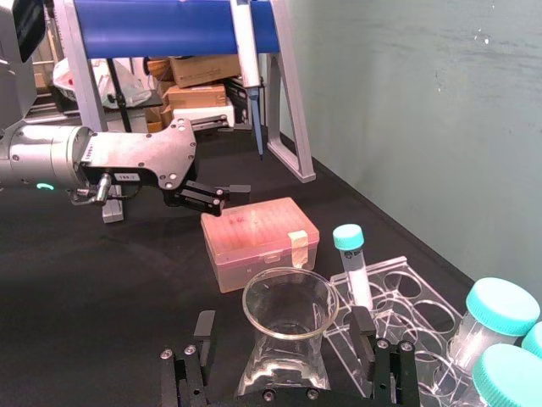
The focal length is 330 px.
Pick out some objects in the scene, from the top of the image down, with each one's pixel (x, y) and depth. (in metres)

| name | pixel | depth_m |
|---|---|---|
| blue paper roll | [109, 28] | 0.402 |
| cardboard box | [194, 70] | 1.726 |
| cardboard box | [162, 87] | 1.941 |
| white plastic bag | [133, 91] | 1.160 |
| cardboard box | [206, 96] | 1.680 |
| cardboard box | [166, 114] | 1.752 |
| cardboard box | [155, 126] | 1.793 |
| pink plastic box | [243, 242] | 0.347 |
| clear glass beaker | [290, 309] | 0.187 |

